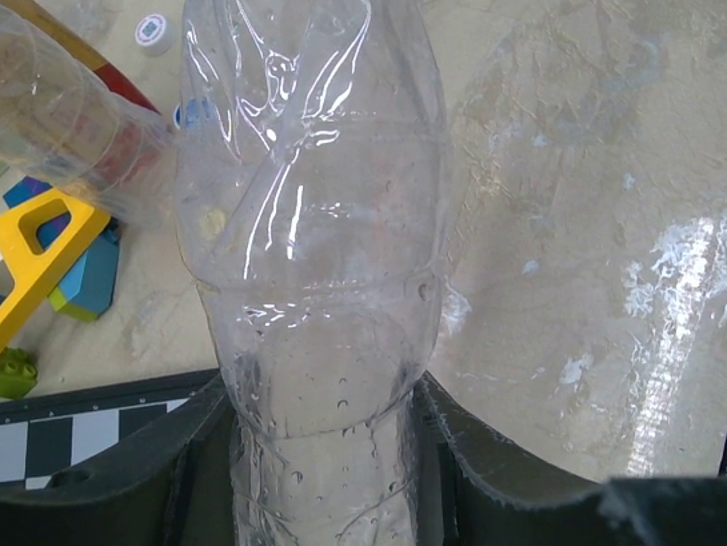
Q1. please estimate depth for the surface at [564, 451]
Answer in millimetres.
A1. 260mm.

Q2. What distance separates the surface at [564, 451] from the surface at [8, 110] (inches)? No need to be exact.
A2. 12in.

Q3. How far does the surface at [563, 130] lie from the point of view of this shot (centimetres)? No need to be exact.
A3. 30cm.

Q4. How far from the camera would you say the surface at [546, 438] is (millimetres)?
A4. 264mm.

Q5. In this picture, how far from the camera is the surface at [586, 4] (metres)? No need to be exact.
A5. 0.32m.

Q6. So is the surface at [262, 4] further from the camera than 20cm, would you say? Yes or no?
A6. No.

